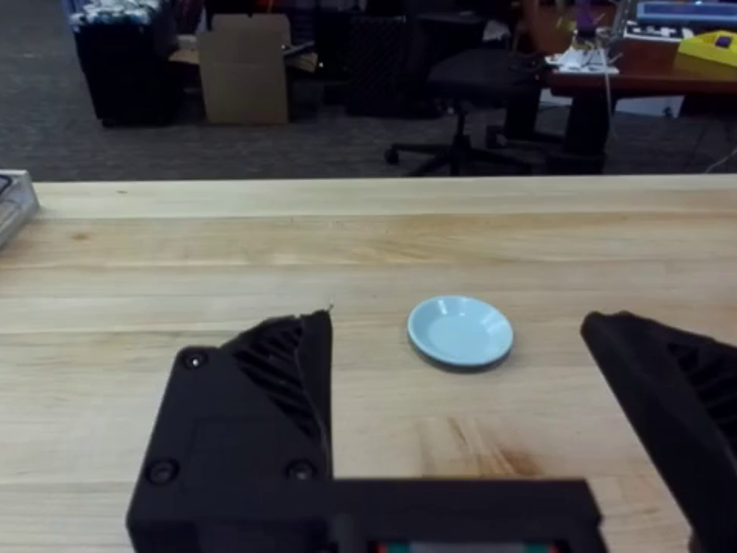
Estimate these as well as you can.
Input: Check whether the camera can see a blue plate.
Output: yes
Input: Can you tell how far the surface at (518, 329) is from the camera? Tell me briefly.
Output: Measured from the camera, the surface at (518, 329) is 458 millimeters away.
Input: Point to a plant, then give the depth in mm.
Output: This photo doesn't show any plant.
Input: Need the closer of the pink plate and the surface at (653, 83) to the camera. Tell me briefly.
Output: I don't see the pink plate anywhere in the frame.
